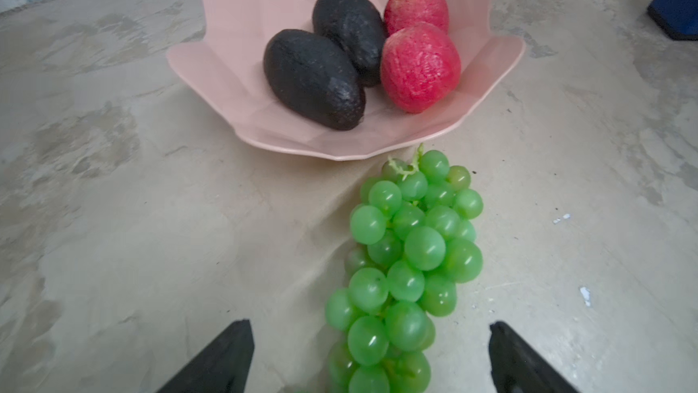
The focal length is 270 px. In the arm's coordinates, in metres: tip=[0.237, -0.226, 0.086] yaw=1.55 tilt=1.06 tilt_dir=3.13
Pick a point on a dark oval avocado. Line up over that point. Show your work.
Dark oval avocado: at (312, 76)
Going straight down, the gripper lands at: (367, 345)
Gap right in the picture: about -0.037 m
Gap up in the picture: about 0.154 m
Picture right, in the arm's axes = (cos(yaw), sin(yaw)) = (cos(1.55), sin(1.55)) = (0.021, 1.000)
Picture up, in the arm's axes = (-sin(yaw), cos(yaw)) = (-1.000, 0.021)
Move = gap right * picture right + gap up * picture up = -0.037 * (0.021, 1.000) + 0.154 * (-1.000, 0.021) = (-0.155, -0.034) m
Goal = tip + move = (0.237, -0.226) + (-0.155, -0.034) = (0.082, -0.260) m
Length of the move = sqrt((-0.155)^2 + (-0.034)^2) = 0.159 m
Lined up before the move (within 0.02 m)? 0.159 >= 0.02, so no
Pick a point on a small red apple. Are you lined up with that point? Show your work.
Small red apple: at (420, 56)
Going straight down, the gripper lands at: (367, 345)
Gap right in the picture: about 0.037 m
Gap up in the picture: about 0.155 m
Picture right, in the arm's axes = (cos(yaw), sin(yaw)) = (cos(1.55), sin(1.55)) = (0.021, 1.000)
Picture up, in the arm's axes = (-sin(yaw), cos(yaw)) = (-1.000, 0.021)
Move = gap right * picture right + gap up * picture up = 0.037 * (0.021, 1.000) + 0.155 * (-1.000, 0.021) = (-0.154, 0.040) m
Goal = tip + move = (0.237, -0.226) + (-0.154, 0.040) = (0.083, -0.186) m
Length of the move = sqrt((-0.154)^2 + 0.040^2) = 0.159 m
Lined up (within 0.02 m)? 0.159 >= 0.02, so no
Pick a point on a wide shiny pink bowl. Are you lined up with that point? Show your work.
Wide shiny pink bowl: at (251, 9)
Going straight down, the gripper lands at: (367, 345)
Gap right in the picture: about -0.102 m
Gap up in the picture: about 0.249 m
Picture right, in the arm's axes = (cos(yaw), sin(yaw)) = (cos(1.55), sin(1.55)) = (0.021, 1.000)
Picture up, in the arm's axes = (-sin(yaw), cos(yaw)) = (-1.000, 0.021)
Move = gap right * picture right + gap up * picture up = -0.102 * (0.021, 1.000) + 0.249 * (-1.000, 0.021) = (-0.251, -0.097) m
Goal = tip + move = (0.237, -0.226) + (-0.251, -0.097) = (-0.014, -0.323) m
Length of the move = sqrt((-0.251)^2 + (-0.097)^2) = 0.269 m
Lined up (within 0.02 m)? 0.269 >= 0.02, so no
